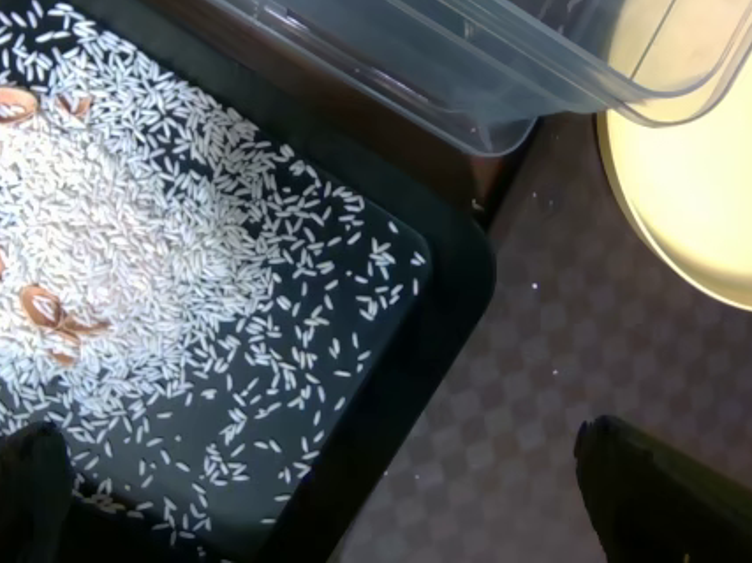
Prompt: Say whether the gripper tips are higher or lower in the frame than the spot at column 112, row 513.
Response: higher

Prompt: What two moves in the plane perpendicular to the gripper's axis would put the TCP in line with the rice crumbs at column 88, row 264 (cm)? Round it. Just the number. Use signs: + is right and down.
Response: (-9, 3)

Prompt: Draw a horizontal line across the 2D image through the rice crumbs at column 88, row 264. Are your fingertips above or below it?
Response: below

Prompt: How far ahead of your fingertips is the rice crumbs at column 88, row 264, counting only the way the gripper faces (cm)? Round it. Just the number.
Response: 13

